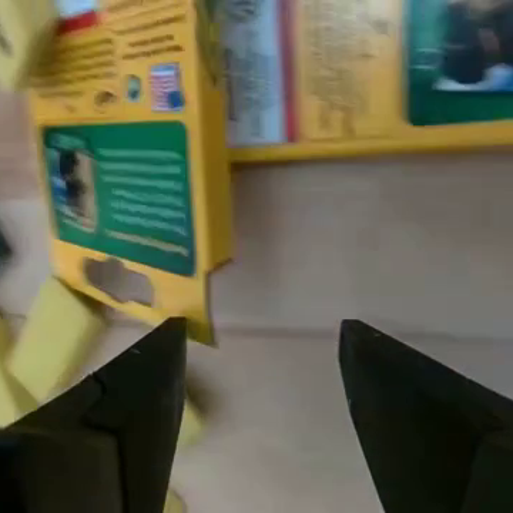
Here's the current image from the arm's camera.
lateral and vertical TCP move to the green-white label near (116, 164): Left 3.6 centimetres, up 3.8 centimetres
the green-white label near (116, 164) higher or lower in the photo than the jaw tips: Higher
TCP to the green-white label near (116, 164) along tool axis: 1.7 centimetres
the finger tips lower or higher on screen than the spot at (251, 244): Lower
